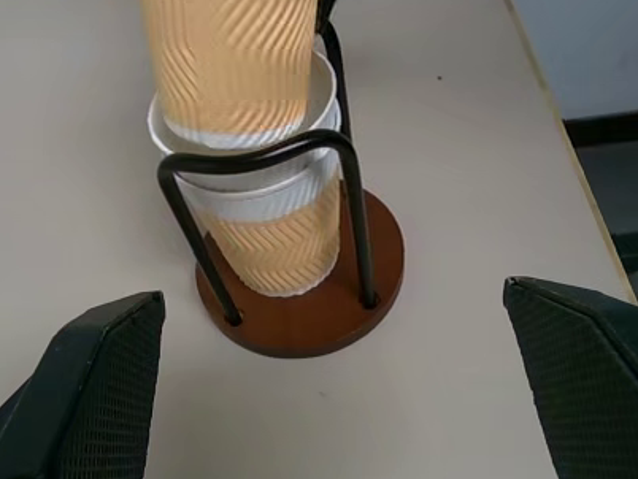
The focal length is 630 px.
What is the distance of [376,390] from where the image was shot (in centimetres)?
26.8

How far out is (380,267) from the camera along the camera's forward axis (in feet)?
0.949

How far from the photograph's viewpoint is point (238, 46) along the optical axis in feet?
0.588

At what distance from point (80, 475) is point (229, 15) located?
138 mm

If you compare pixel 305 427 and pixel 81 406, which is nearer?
pixel 81 406

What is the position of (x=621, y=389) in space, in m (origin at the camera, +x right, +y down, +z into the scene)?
(0.034, 0.017, 0.074)

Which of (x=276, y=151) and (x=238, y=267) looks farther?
(x=238, y=267)

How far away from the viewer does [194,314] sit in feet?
0.962

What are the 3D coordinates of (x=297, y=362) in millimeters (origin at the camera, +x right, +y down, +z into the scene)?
(-10, 54, 276)

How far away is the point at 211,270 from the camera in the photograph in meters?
0.245

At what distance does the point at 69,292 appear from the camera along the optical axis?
0.307 m

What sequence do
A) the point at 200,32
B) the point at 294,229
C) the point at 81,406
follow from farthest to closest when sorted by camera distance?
the point at 294,229 → the point at 200,32 → the point at 81,406

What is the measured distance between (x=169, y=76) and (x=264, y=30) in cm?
3.6

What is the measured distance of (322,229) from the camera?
254 mm

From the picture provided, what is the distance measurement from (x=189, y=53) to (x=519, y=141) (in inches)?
8.36

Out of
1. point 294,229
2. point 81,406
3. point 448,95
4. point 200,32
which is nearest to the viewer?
point 81,406

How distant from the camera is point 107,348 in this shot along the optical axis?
76 mm

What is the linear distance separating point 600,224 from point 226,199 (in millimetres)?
187

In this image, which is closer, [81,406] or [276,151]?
[81,406]

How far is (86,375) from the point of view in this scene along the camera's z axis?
2.74 inches

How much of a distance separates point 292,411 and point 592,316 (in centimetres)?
19.7

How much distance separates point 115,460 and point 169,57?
14.0 cm

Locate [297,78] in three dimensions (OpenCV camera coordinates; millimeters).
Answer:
(-7, -51, 197)
